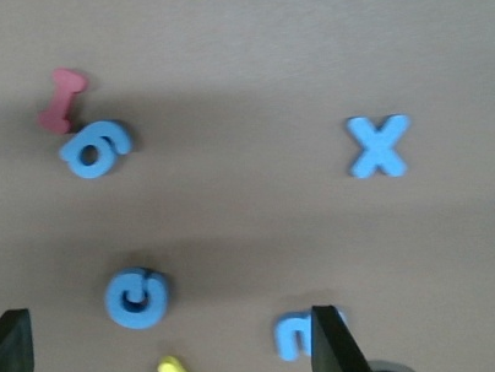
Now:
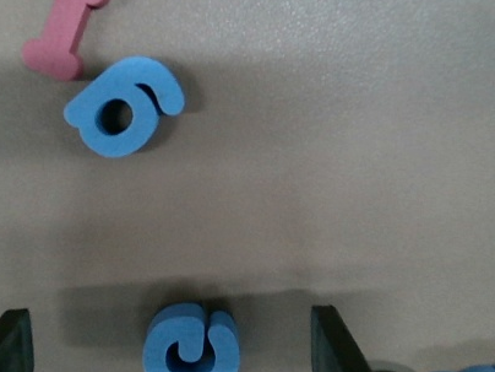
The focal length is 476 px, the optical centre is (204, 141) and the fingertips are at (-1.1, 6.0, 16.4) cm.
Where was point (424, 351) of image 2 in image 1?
[282, 298]
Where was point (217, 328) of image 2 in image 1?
[153, 281]
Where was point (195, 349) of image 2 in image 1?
[138, 294]
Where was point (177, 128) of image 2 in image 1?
[127, 160]
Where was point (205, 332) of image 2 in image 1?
[144, 283]
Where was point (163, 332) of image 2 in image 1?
[118, 283]
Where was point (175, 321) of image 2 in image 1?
[126, 276]
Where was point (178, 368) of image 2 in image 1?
[127, 306]
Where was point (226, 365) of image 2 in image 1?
[158, 304]
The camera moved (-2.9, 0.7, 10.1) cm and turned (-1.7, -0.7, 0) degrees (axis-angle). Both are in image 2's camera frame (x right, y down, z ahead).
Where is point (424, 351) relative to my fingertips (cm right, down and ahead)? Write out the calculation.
In image 1: (282, 298)
Lens distortion: small
Corrected for the turn = (282, 298) rotated by (1.7, 0.7, 0) degrees = (287, 283)
Shift in x = 287 − 424 = -137 px
Pixels from centre = 287 − 204 = 83 px
Depth = (focal length × move right − pixels from centre × move ahead) / shift = (476 × (-2.9) − 83 × 10.1) / (-137) = (-1380.4 − 838.3) / (-137) = -2218.7 / (-137) = 16.2 cm
Right of the camera = (x − centre x) × depth / focal length = (424 − 204) × 16.2 / 476 = 7.5 cm
Down from the camera = (y − centre y) × depth / focal length = (351 − 141) × 16.2 / 476 = 7.1 cm
Offset = (right, down, depth) − fingertips = (7.5, 7.1, 16.2) − (-1.1, 6.0, 16.4) = (8.6, 1.1, -0.2) cm
Would the fingertips close on that exact spot? no
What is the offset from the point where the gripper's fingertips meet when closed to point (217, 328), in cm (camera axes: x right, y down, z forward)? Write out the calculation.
In image 1: (153, 281)
Lens distortion: small
Corrected for the turn = (153, 281) rotated by (1.7, 0.7, 0) degrees = (159, 266)
Shift in y = 266 − 328 = -62 px
Pixels from centre = 266 − 141 = 125 px
Depth = (focal length × move down − pixels from centre × move ahead) / shift = (476 × 0.7 − 125 × 10.1) / (-62) = (333.2 − 1262.5) / (-62) = -929.3 / (-62) = 15.0 cm
Right of the camera = (x − centre x) × depth / focal length = (217 − 204) × 15.0 / 476 = 0.4 cm
Down from the camera = (y − centre y) × depth / focal length = (328 − 141) × 15.0 / 476 = 5.9 cm
Offset = (right, down, depth) − fingertips = (0.4, 5.9, 15.0) − (-1.1, 6.0, 16.4) = (1.5, -0.1, -1.4) cm
Would the fingertips close on that exact spot? yes
